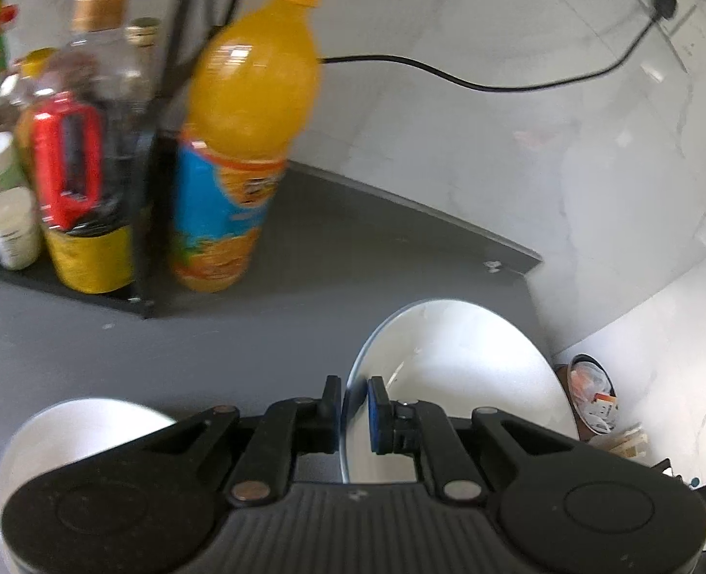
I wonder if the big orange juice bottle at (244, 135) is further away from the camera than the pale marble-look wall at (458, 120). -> nope
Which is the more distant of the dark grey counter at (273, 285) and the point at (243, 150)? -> the dark grey counter at (273, 285)
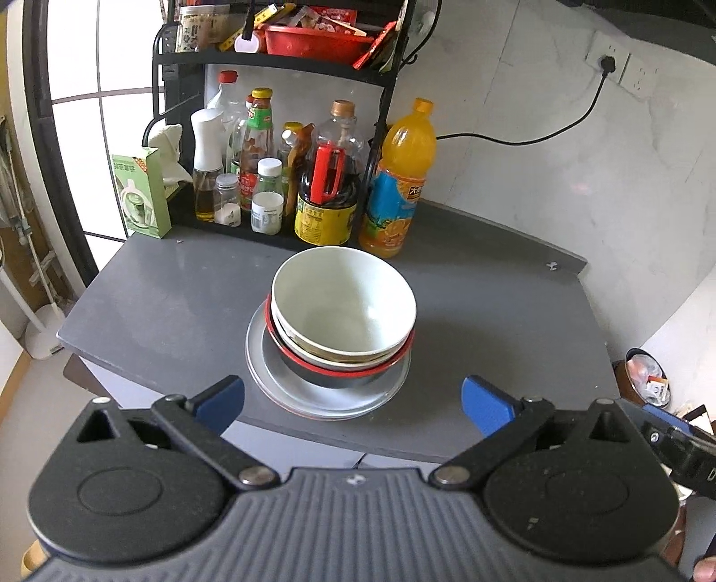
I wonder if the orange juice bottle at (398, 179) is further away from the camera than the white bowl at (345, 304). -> yep
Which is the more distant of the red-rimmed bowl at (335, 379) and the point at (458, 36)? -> the point at (458, 36)
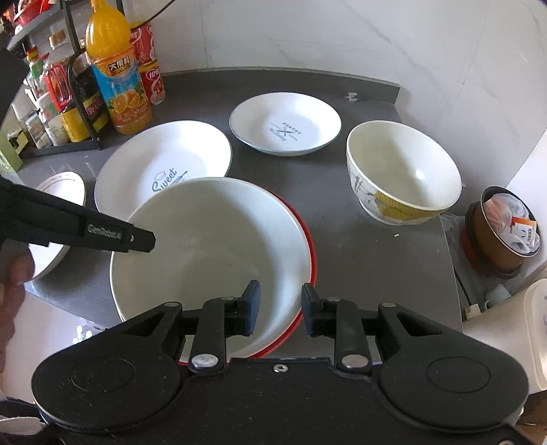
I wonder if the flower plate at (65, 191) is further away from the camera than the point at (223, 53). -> nope
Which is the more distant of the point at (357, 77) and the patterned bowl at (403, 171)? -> the point at (357, 77)
